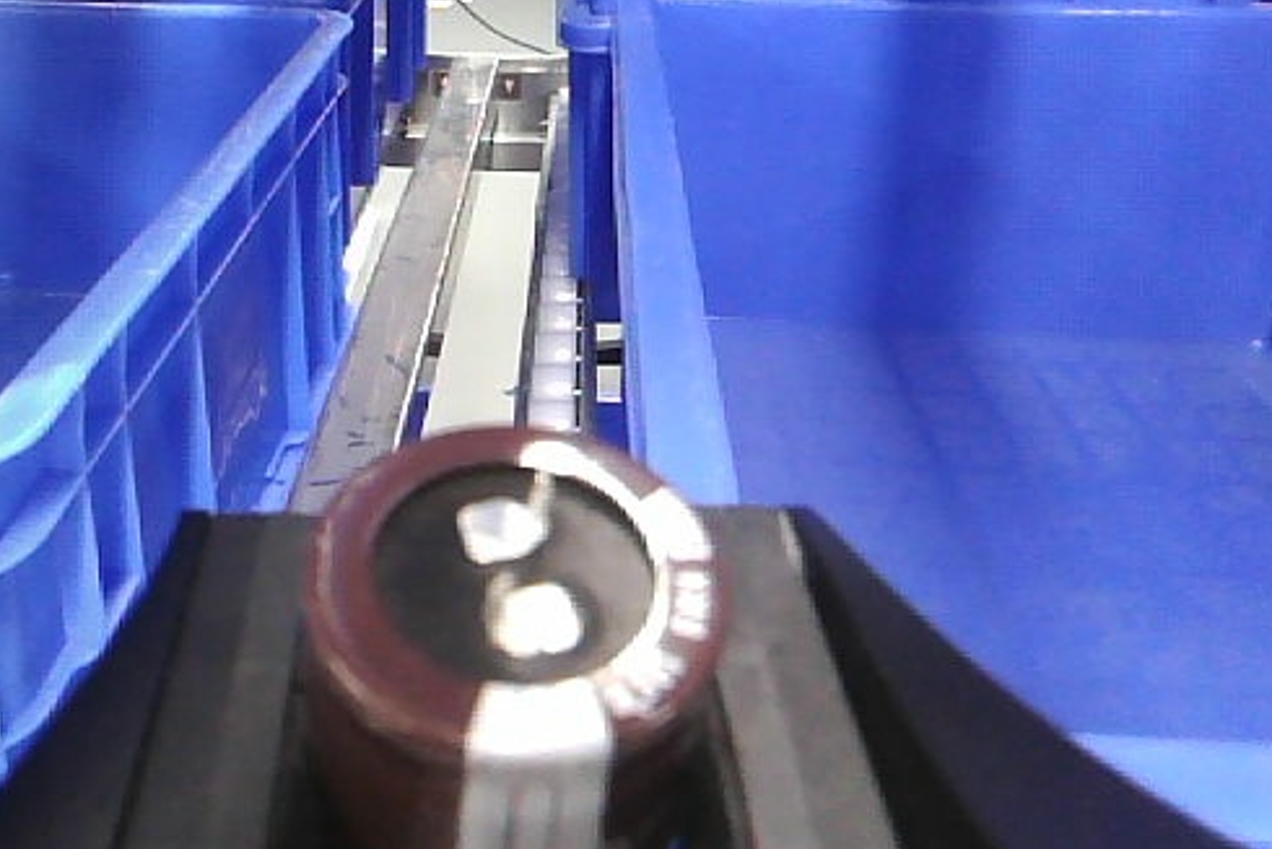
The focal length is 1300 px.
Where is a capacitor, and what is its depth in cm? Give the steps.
Position in the image: (520, 593)
Edge pixels: (310, 673), (712, 673)
Apparent span = 712 − 310 = 402 px
Physical span ≈ 2.5 cm
Distance = focal length × physical span ÷ apparent span = 1300 × 2.5 ÷ 402 = 8.1 cm
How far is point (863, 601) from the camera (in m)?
0.093
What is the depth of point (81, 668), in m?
0.303
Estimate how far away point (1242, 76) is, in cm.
56.8
